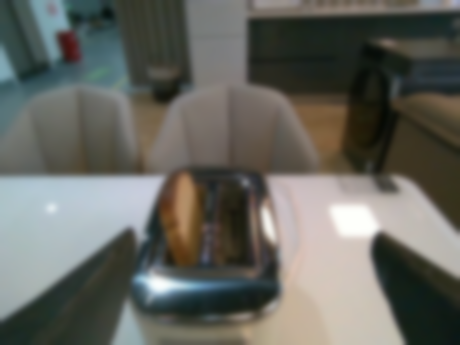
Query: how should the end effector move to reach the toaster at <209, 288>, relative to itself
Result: 2.7 cm left, 15.2 cm down, 10.0 cm forward.
